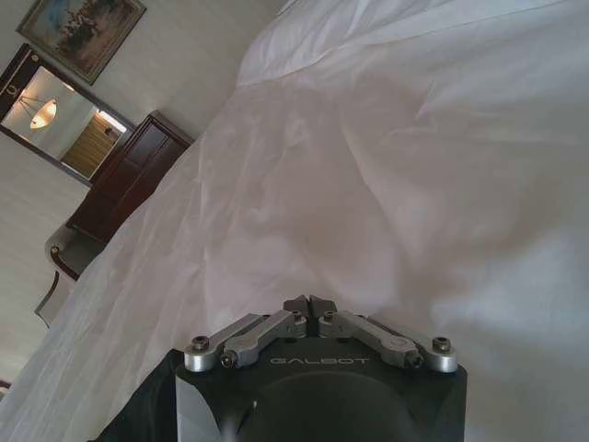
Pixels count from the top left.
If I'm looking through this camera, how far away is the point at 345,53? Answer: It's roughly 49.3 cm from the lens.
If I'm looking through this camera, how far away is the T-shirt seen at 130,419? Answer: It's roughly 34.0 cm from the lens.
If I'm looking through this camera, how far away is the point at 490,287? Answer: It's roughly 15.8 cm from the lens.
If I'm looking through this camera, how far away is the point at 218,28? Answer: It's roughly 312.9 cm from the lens.
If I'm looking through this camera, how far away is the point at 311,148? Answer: It's roughly 36.8 cm from the lens.
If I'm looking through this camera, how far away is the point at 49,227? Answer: It's roughly 334.6 cm from the lens.
